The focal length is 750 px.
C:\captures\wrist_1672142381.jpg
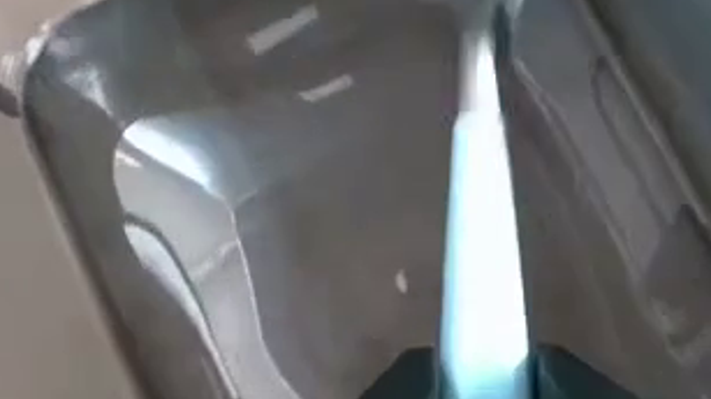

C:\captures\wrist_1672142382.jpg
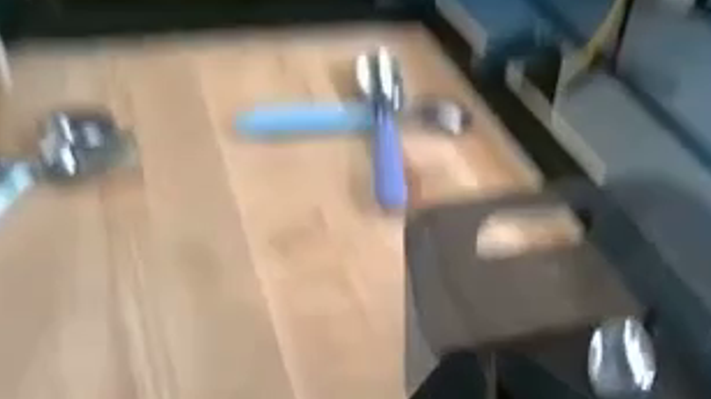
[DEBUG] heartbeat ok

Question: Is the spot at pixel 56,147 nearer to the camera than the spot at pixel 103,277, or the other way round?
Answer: the spot at pixel 103,277

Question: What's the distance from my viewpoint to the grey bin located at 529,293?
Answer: 329 millimetres

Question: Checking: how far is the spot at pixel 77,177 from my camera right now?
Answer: 435 millimetres

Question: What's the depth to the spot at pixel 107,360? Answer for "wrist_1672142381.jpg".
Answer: 163 millimetres

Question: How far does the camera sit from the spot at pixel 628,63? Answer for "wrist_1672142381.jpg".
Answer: 166 millimetres

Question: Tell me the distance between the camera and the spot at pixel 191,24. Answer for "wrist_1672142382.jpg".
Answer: 580 millimetres

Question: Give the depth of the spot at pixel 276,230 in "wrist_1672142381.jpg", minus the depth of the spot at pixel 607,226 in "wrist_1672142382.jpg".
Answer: -155 millimetres

